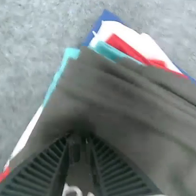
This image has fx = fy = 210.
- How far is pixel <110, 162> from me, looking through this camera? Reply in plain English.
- Pixel <110, 162> lies at roughly 0.101 m from the camera.
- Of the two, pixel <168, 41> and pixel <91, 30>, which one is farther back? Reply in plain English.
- Between pixel <168, 41> and pixel <91, 30>, the one lying at greater depth is pixel <168, 41>.
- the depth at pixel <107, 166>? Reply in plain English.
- In camera coordinates, pixel <107, 166> has a depth of 0.098 m.
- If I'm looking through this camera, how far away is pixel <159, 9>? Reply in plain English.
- The z-distance from the camera to pixel <159, 9> is 0.239 m.
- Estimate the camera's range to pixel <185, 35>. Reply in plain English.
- From the lens, pixel <185, 35> is about 0.252 m away.
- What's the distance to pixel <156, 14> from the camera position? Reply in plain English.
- The camera's distance to pixel <156, 14> comes out to 0.237 m.
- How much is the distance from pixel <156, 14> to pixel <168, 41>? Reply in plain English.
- A straight line from pixel <156, 14> to pixel <168, 41> would be 0.031 m long.
